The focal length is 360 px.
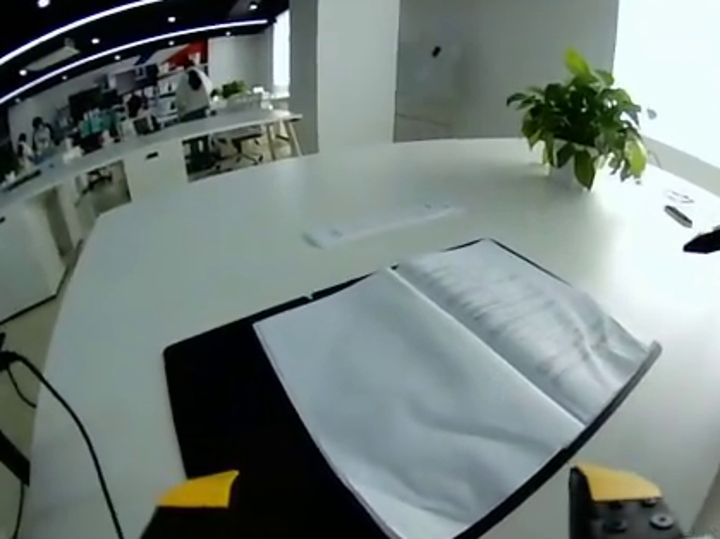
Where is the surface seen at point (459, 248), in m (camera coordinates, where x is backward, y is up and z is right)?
(-0.535, 0.034, 0.150)

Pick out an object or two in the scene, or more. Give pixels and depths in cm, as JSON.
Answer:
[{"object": "potted plant", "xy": [583, 112], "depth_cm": 71.6}, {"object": "folder", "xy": [420, 397], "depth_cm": 29.1}]

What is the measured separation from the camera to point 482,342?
33.9 centimetres

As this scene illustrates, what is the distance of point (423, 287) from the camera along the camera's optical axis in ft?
1.387

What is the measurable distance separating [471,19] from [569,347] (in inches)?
129.49

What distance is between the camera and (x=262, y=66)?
6.282 meters

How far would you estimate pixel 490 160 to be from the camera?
41.06 inches

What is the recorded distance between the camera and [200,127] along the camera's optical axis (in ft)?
7.593

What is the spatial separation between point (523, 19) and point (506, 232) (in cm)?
272.6

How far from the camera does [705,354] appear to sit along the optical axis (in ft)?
0.969

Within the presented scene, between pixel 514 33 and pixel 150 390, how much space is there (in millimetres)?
3175

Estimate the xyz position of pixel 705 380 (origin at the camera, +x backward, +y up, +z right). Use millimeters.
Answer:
(-262, -117, 399)

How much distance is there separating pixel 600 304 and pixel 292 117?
2364 millimetres

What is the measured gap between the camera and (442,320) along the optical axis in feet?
1.213

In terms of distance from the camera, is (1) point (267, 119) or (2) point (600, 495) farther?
(1) point (267, 119)

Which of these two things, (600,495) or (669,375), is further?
(669,375)

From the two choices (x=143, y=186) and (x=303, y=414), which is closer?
(x=303, y=414)

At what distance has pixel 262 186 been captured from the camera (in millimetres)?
844
